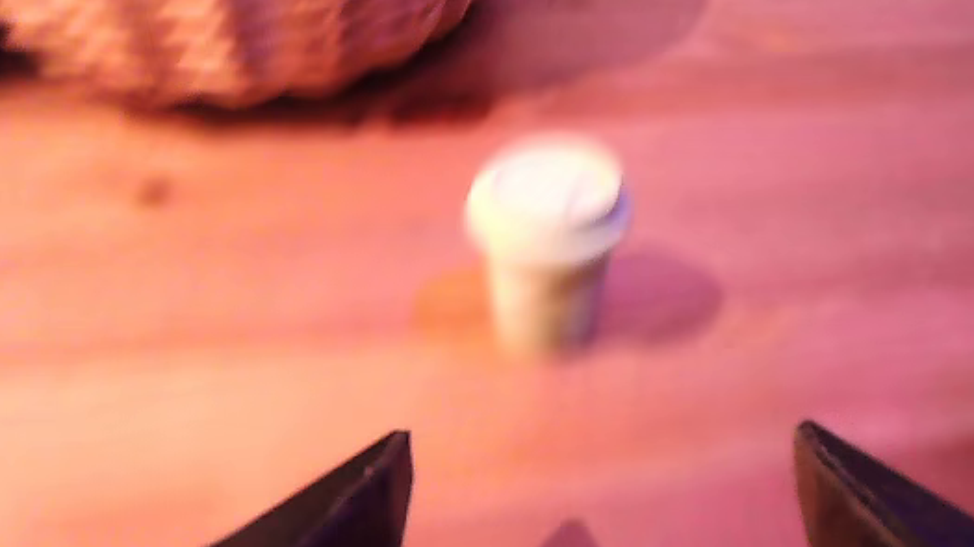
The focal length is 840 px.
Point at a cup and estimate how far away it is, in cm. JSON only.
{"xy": [546, 204], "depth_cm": 17.8}
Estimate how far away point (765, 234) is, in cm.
24.2
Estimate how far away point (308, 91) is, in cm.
28.9
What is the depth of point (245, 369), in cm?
19.5
